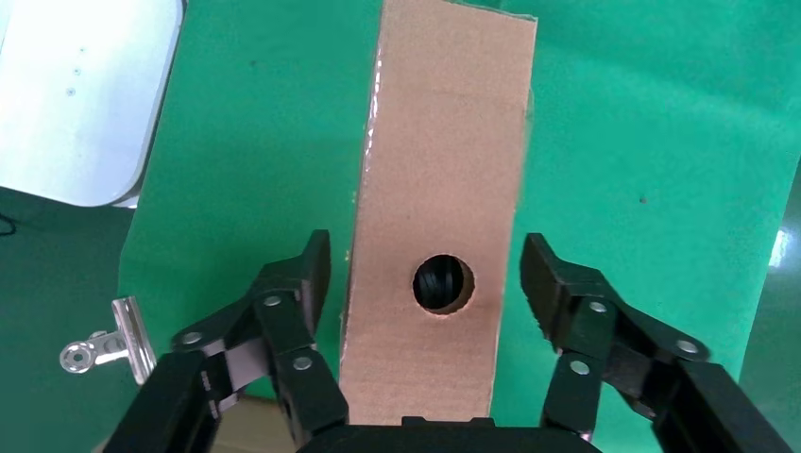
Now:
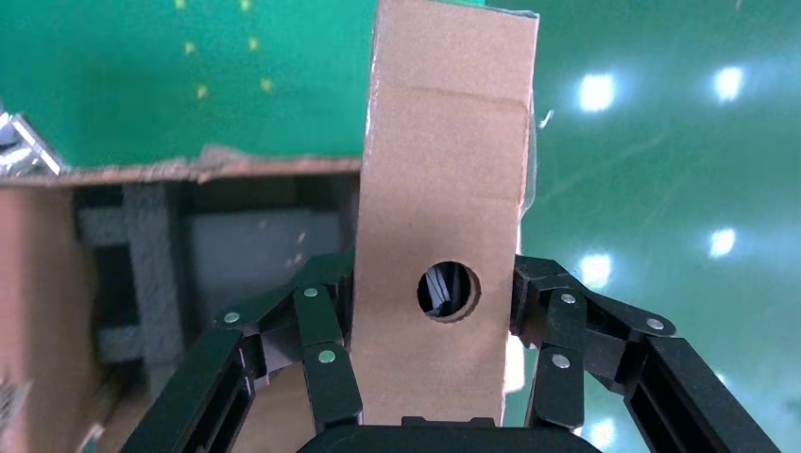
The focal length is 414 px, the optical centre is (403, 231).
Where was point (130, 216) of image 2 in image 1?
out of view
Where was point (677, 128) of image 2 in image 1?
out of view
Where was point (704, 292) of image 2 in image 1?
out of view
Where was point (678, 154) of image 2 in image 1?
out of view
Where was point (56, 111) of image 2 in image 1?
[182, 299]
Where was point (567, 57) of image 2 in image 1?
out of view
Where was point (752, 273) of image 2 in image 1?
out of view
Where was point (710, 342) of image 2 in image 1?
out of view
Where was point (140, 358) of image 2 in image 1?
out of view
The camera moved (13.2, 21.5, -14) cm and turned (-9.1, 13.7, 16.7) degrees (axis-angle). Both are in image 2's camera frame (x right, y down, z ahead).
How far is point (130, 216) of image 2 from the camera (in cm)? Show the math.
Same point in image 1: out of view, so can't triangulate
Depth by eye ≈ 44.7 cm
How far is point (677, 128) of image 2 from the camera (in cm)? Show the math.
Same point in image 1: out of view, so can't triangulate
Depth by eye ≈ 73.9 cm
